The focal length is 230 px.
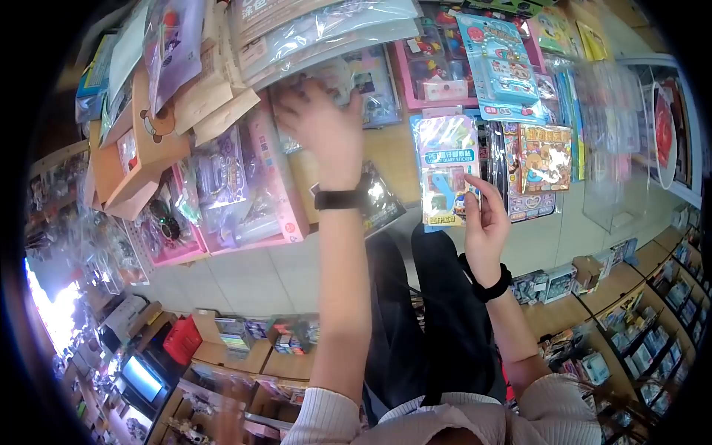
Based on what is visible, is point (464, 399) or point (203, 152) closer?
point (203, 152)

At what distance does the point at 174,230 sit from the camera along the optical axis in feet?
1.16

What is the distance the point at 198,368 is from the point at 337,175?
2009 millimetres

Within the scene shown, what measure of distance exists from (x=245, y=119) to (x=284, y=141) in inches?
2.74

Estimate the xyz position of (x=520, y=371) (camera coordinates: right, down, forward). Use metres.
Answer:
(0.233, 0.223, 0.248)

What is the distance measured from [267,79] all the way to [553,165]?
370mm

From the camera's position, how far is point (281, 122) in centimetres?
26.1

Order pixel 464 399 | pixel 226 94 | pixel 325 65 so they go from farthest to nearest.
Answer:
1. pixel 464 399
2. pixel 325 65
3. pixel 226 94

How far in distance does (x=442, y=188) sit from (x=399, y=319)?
386 mm

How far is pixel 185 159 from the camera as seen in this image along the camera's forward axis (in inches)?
12.04

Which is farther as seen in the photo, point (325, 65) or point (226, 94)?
point (325, 65)

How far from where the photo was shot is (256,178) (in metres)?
0.30

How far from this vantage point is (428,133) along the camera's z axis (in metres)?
0.27

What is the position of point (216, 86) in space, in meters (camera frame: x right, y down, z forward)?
(-0.136, -0.126, 0.137)

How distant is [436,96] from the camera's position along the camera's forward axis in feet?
0.81

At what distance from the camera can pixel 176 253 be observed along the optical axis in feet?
1.32

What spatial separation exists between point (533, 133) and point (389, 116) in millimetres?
204

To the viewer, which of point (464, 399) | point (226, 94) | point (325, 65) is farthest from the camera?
point (464, 399)

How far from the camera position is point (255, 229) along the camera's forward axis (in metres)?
0.34

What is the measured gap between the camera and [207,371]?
3.831ft

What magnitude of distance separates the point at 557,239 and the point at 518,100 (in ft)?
4.76

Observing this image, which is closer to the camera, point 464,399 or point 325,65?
point 325,65

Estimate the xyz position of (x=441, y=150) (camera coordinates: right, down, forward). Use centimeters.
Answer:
(9.0, -10.1, 27.2)
